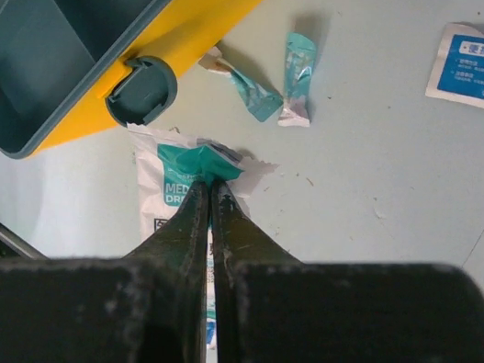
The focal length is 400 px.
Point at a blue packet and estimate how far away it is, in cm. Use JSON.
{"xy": [299, 46], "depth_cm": 28.3}
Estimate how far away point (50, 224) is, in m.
0.459
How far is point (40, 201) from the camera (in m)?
0.458
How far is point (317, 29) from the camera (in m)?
0.285
